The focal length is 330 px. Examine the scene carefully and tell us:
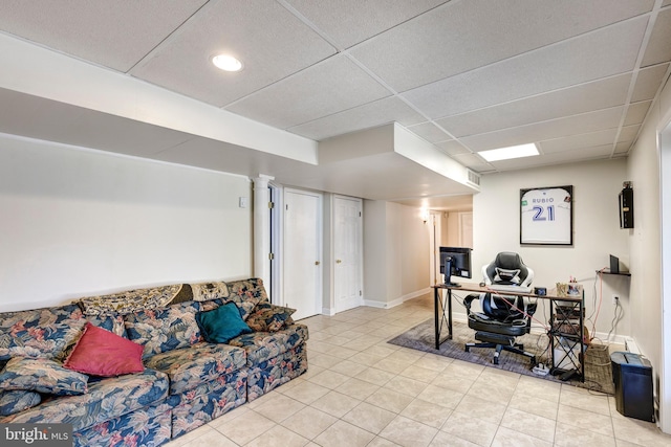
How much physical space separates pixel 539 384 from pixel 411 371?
1.18 metres

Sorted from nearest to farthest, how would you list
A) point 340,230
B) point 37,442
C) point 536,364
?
1. point 37,442
2. point 536,364
3. point 340,230

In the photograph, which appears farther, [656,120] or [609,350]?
[609,350]

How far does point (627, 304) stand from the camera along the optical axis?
4125mm

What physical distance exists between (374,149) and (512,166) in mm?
2776

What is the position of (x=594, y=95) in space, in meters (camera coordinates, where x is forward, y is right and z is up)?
(2.36, 1.88, 0.93)

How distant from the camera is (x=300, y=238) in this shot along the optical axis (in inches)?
214

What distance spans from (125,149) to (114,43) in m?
1.34

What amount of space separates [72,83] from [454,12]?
2.09 meters

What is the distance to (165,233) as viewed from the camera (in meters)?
3.35

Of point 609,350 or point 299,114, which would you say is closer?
point 299,114

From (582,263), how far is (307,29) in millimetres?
4764

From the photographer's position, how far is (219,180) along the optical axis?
3865 millimetres

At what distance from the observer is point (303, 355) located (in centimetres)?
332

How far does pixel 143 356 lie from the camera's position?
2.64m

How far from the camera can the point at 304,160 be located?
10.8ft

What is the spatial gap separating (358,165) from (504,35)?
6.23ft

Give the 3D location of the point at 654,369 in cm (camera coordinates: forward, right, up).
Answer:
(253, 248, -113)

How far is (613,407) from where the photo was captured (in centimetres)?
264

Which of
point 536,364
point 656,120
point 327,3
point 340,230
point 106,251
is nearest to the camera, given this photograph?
point 327,3

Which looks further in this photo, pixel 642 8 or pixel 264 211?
pixel 264 211

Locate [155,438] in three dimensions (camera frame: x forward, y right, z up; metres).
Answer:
(2.17, -1.20, -1.43)

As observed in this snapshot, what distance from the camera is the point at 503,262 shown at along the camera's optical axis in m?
4.06
